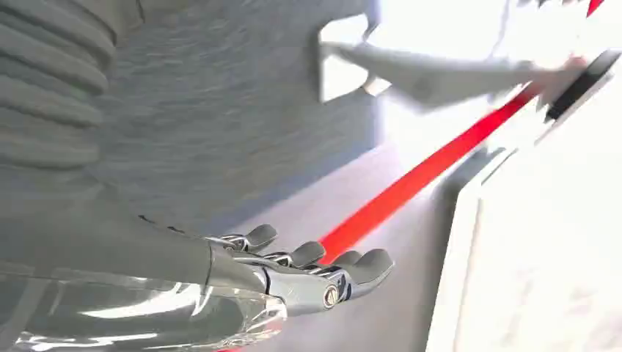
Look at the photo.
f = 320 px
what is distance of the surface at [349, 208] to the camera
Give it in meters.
Estimated at 2.004 m.

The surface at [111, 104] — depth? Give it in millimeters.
It's roughly 885 mm from the lens.

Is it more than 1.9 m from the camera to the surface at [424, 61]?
No.

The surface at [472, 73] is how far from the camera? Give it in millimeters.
Looks like 1025 mm.

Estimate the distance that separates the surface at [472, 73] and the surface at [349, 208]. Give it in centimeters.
Around 115.0 cm, point to point.

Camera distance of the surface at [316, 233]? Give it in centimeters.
I'd estimate 182.3 cm.

